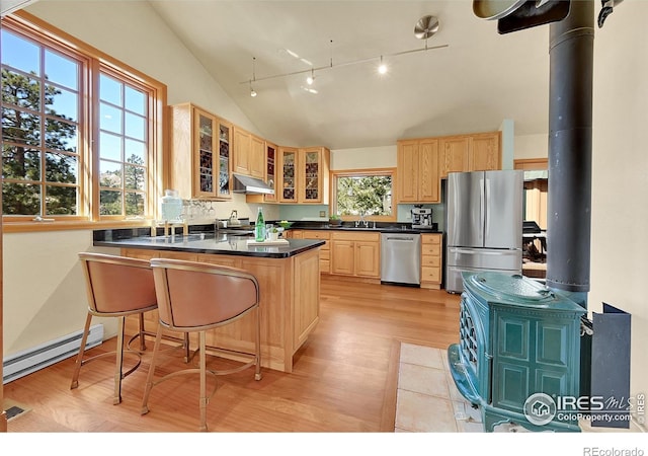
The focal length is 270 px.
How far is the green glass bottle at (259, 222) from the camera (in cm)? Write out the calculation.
Edges: (260, 207), (260, 242)
Actual span ≈ 29.5 cm
Apparent span = 242 - 207 = 35 px
Distance = focal length · actual span / apparent span = 270 · 29.5 / 35 = 227.6 cm
